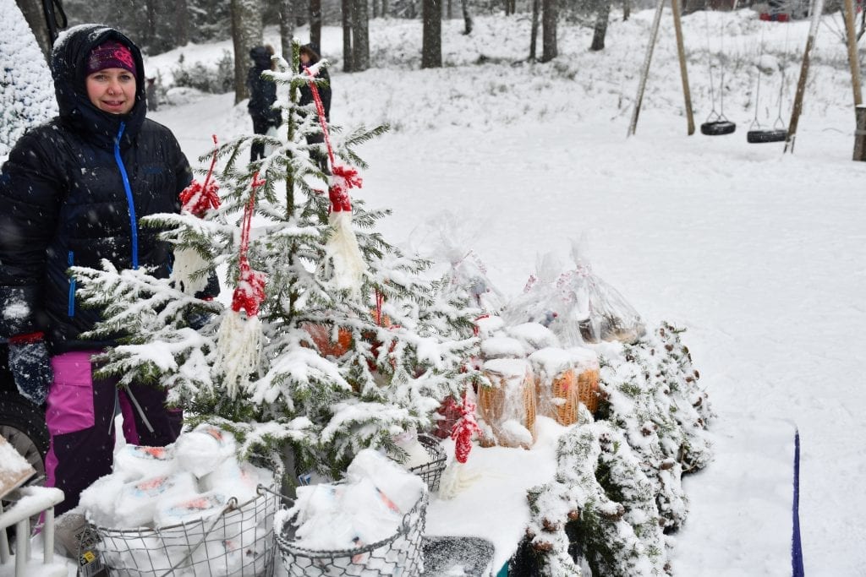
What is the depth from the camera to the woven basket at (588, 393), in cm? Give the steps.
Edges: (595, 368), (593, 413)
True size across the line of sight ≈ 21.8 cm
Size in the image = sqrt((595 - 593)^2 + (413 - 368)^2) = 45 px
Focal length ≈ 690 px
Depth = focal length * true size / size in the image = 690 * 21.8 / 45 = 334.3 cm
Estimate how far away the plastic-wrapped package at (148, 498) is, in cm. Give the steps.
Edges: (113, 510), (198, 491)
True size across the line of sight ≈ 21.5 cm
Size in the image = sqrt((198 - 113)^2 + (510 - 491)^2) = 87 px
Depth = focal length * true size / size in the image = 690 * 21.5 / 87 = 170.5 cm
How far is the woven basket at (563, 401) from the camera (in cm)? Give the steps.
Edges: (565, 370), (567, 426)
True size across the line of sight ≈ 25.2 cm
Size in the image = sqrt((567 - 565)^2 + (426 - 370)^2) = 56 px
Depth = focal length * true size / size in the image = 690 * 25.2 / 56 = 310.5 cm
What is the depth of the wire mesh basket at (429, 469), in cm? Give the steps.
Edges: (439, 441), (428, 489)
True size across the line of sight ≈ 17.3 cm
Size in the image = sqrt((439 - 428)^2 + (489 - 441)^2) = 49 px
Depth = focal length * true size / size in the image = 690 * 17.3 / 49 = 243.6 cm
